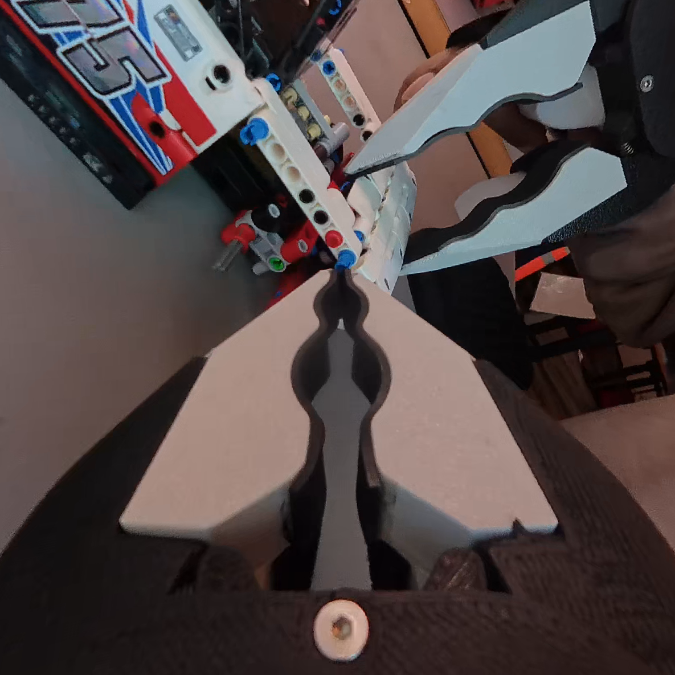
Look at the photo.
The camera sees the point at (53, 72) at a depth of 0.121 meters.
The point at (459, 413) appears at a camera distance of 0.084 meters.
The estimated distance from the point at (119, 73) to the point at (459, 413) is 0.123 meters.
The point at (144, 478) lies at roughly 0.073 meters from the camera.
